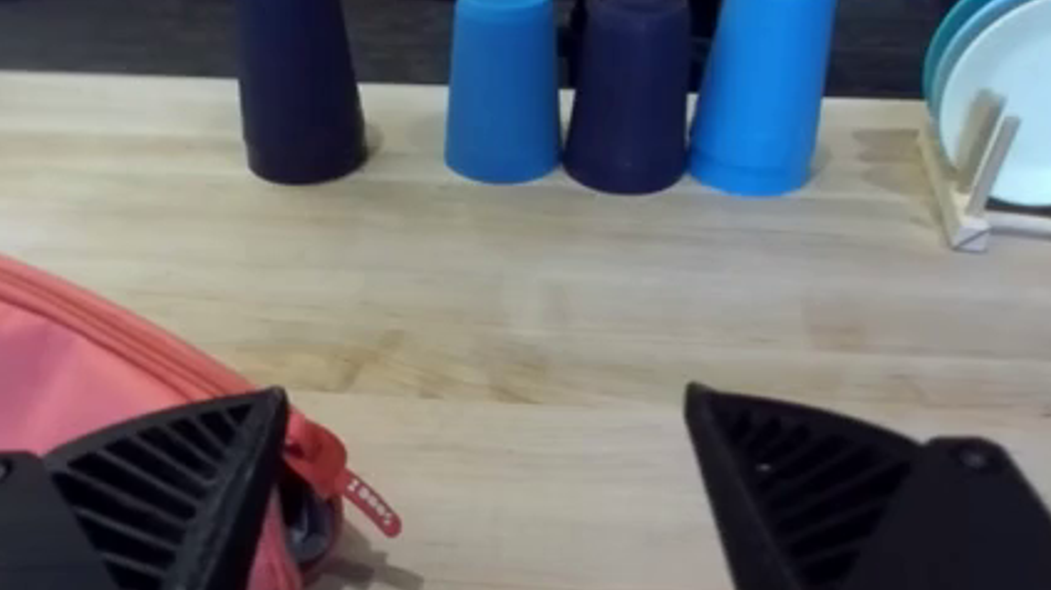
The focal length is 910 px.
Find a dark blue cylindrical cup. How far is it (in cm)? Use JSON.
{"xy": [296, 60], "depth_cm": 50.2}
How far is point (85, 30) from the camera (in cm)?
304.1
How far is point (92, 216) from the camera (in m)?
0.515
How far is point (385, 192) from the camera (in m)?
0.536
